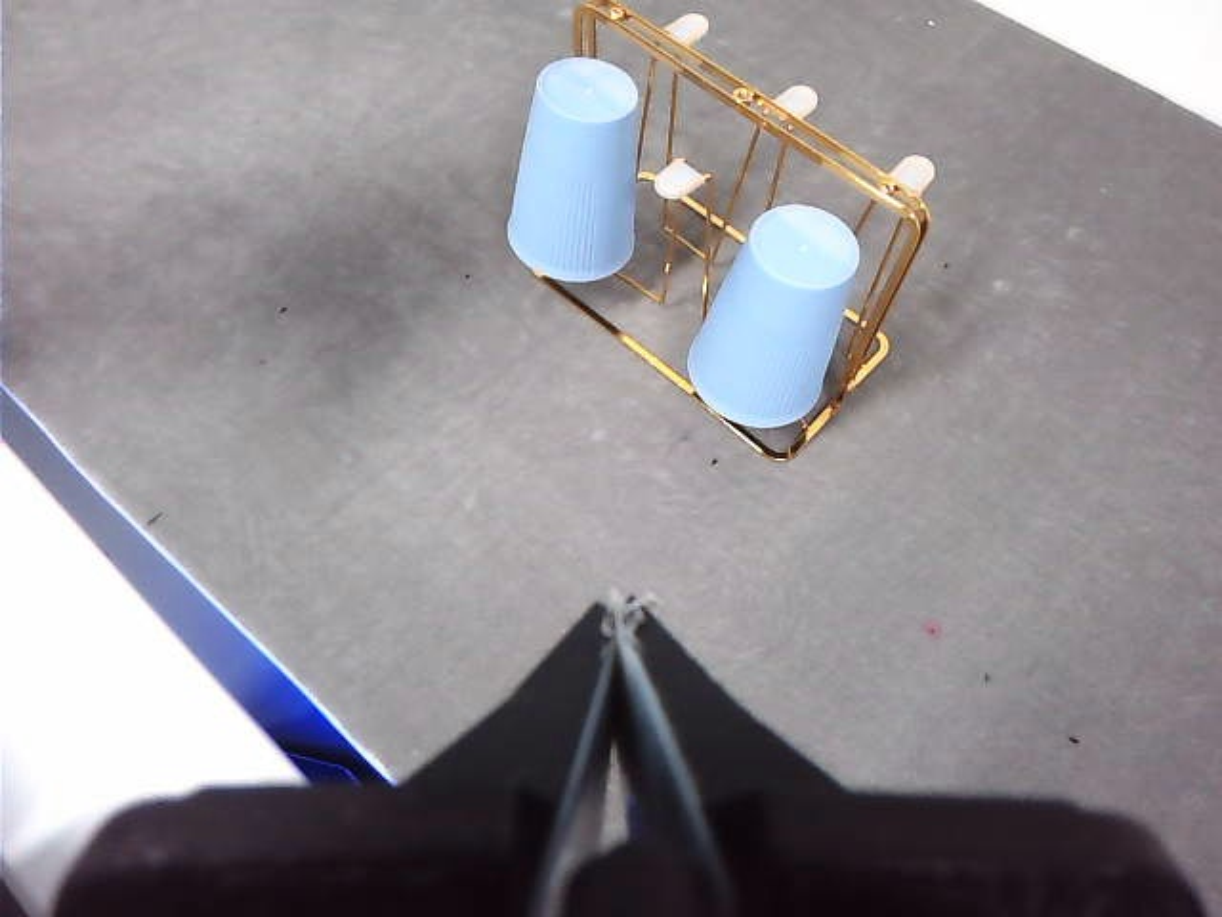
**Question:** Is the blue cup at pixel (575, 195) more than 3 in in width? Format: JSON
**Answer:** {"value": false}

